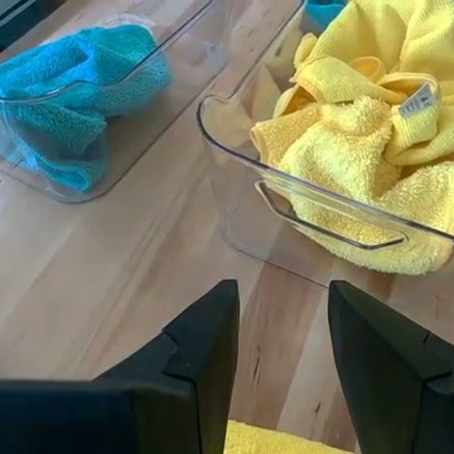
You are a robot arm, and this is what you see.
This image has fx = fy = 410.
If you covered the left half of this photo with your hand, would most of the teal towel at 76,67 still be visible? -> No
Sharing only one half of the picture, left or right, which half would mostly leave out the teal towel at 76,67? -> Right
